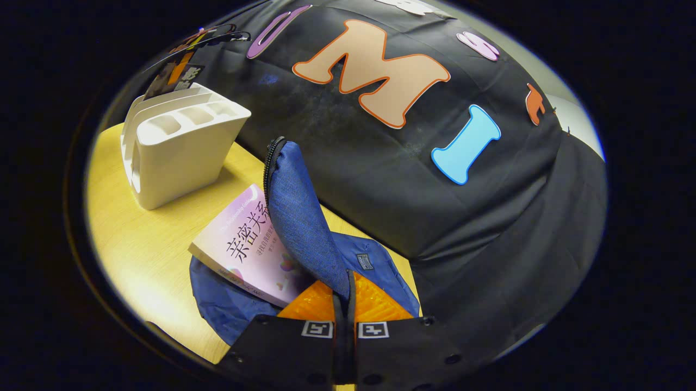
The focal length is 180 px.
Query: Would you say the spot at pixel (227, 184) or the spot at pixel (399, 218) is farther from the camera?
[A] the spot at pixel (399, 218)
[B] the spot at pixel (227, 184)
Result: A
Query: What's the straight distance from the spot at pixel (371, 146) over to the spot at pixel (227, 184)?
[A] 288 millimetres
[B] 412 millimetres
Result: B
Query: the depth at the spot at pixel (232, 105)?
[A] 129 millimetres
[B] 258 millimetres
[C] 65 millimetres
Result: B
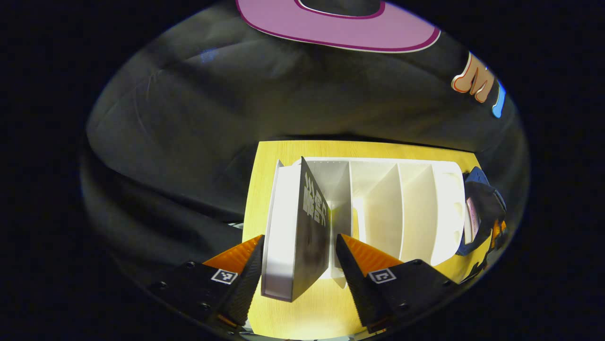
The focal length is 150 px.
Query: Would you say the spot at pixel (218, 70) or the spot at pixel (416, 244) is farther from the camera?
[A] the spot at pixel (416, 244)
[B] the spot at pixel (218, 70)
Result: A
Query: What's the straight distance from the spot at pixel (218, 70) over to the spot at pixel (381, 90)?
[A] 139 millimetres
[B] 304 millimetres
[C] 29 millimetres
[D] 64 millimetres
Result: B
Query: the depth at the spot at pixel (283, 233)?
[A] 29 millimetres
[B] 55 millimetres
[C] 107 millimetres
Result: C
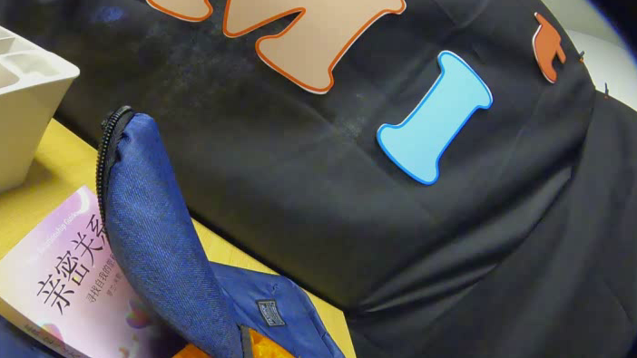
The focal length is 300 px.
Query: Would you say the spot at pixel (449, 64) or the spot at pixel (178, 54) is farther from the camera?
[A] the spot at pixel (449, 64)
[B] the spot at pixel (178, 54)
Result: A
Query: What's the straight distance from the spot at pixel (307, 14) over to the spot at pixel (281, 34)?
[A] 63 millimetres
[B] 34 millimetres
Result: A
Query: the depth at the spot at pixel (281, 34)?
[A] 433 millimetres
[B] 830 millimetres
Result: A
